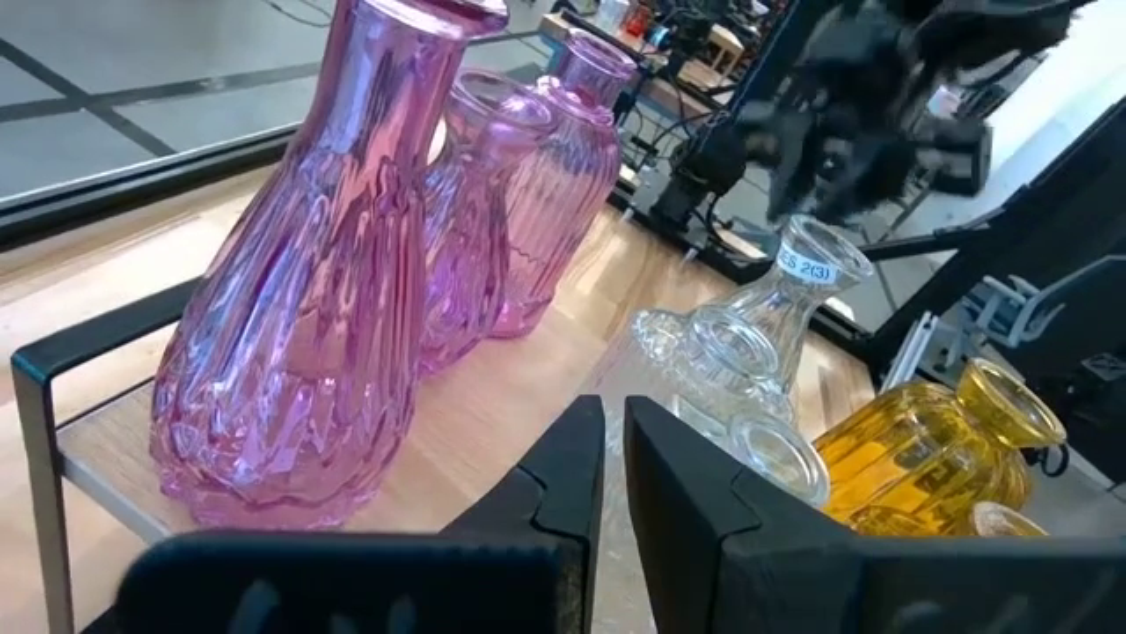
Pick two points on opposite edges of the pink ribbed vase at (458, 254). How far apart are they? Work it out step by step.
True span ≈ 11.0 cm
Edges: (423, 374), (510, 82)
Span in pixels = √((510 − 423)² + (374 − 82)²) = 305 px
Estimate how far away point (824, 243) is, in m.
0.208
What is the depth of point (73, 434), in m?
0.156
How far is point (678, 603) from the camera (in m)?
0.073
